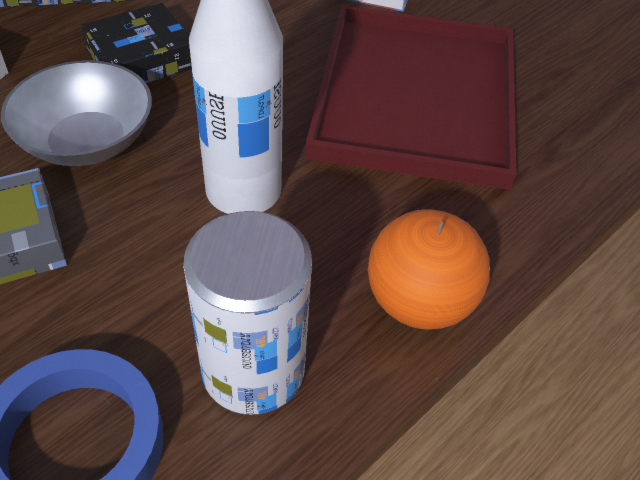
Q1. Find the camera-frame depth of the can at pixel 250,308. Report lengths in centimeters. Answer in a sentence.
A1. It's roughly 34.0 centimetres from the lens.

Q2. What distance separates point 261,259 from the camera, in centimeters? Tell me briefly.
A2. Roughly 35.6 centimetres from the viewpoint.

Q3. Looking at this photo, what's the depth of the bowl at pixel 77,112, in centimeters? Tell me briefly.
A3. Maybe 59.3 centimetres.

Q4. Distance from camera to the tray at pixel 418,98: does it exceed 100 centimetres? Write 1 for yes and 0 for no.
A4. 0

